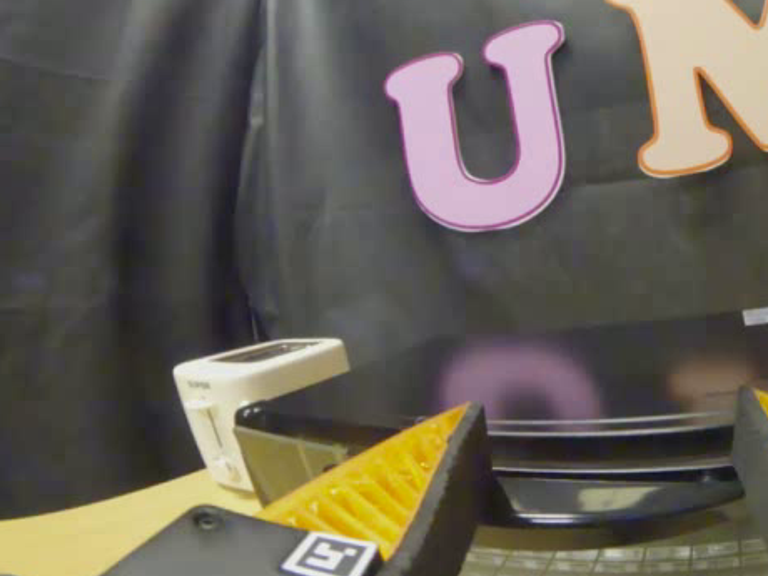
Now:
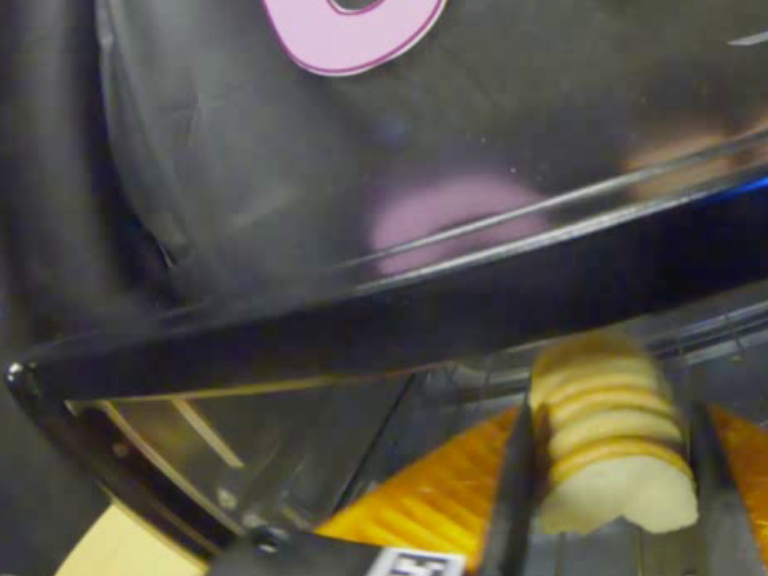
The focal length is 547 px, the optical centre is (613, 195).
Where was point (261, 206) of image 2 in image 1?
[353, 309]
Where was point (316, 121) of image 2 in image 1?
[422, 255]
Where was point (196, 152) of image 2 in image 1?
[309, 247]
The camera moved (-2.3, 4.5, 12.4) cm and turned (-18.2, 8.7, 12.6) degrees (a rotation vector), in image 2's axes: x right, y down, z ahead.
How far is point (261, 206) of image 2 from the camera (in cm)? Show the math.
Same point in image 1: (353, 309)
Lens distortion: too large to triangulate
Estimated depth: about 61.9 cm
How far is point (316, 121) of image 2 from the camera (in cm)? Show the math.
Same point in image 1: (422, 255)
Lens distortion: too large to triangulate
Estimated depth: about 57.9 cm
